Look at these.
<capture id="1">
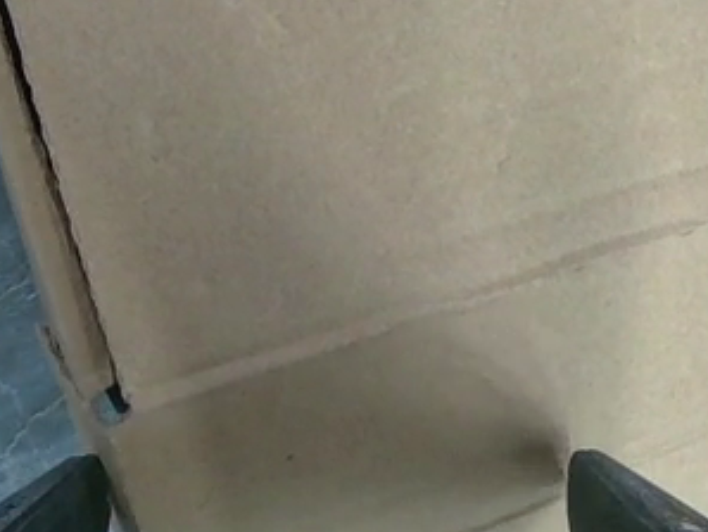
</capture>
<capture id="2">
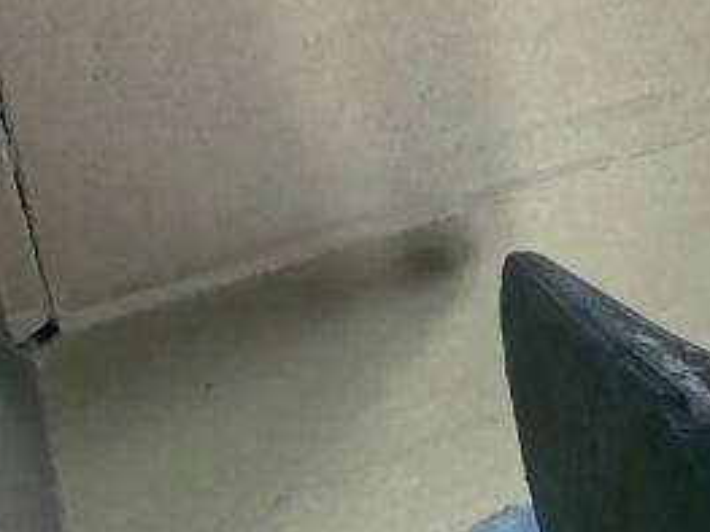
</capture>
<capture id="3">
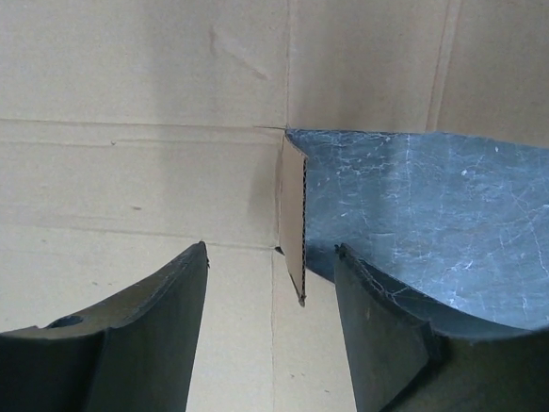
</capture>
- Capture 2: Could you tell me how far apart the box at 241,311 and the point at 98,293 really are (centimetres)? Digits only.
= 2.0
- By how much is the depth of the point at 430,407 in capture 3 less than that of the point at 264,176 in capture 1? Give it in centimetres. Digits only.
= 6.1
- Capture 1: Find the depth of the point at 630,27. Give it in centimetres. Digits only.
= 14.6
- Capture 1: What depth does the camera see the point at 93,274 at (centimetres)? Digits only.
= 12.2
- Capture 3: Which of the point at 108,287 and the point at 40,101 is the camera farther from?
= point at 108,287
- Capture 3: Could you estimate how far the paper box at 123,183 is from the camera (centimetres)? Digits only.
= 18.8
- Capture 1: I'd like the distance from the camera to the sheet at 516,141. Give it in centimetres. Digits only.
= 14.1
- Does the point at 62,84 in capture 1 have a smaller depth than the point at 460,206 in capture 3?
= Yes.
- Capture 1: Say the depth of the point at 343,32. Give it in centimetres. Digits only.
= 12.8
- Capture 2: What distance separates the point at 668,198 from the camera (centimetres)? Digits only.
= 17.9
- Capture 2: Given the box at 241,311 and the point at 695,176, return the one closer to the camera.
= box at 241,311
